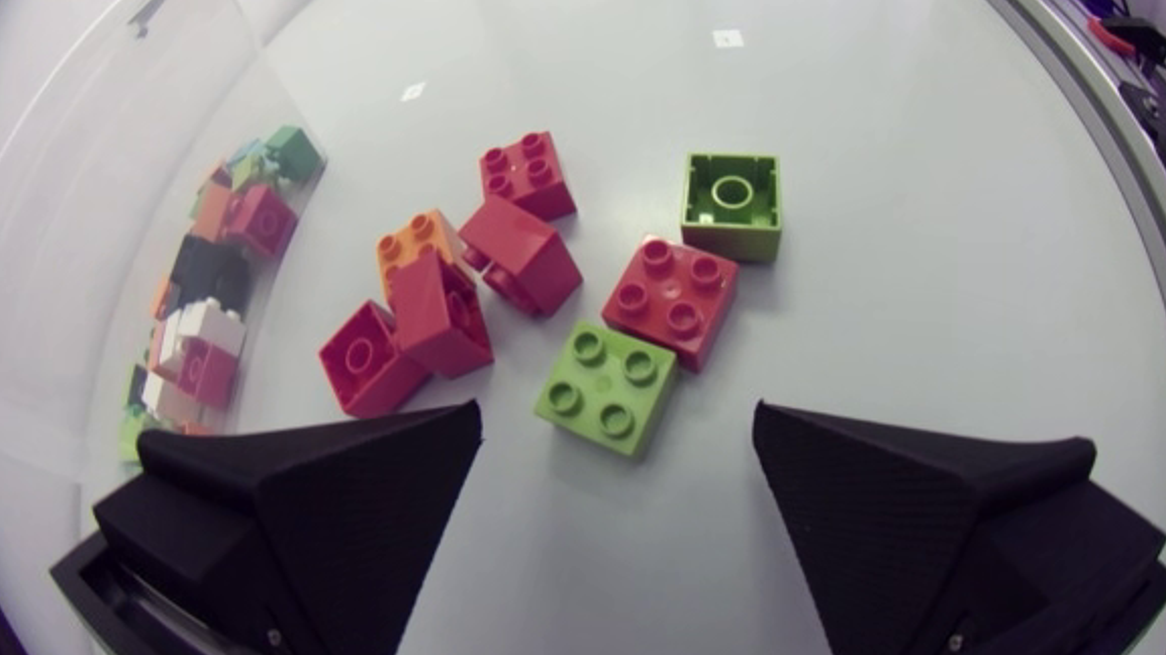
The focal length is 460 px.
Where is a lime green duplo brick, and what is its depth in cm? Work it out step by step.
Position in the image: (609, 383)
Edge pixels: (556, 362), (662, 409)
Apparent size = √((662 - 556)² + (409 - 362)²) = 116 px
Actual size ≈ 3.3 cm
Distance = focal length × actual size / apparent size = 460 × 3.3 / 116 = 13.1 cm
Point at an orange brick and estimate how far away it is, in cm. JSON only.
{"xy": [429, 231], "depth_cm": 16.5}
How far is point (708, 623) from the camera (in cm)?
10.5
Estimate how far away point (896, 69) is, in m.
0.185
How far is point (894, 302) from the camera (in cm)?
13.6
